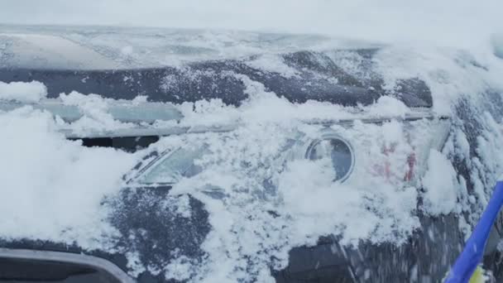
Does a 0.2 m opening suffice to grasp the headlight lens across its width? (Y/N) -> Y
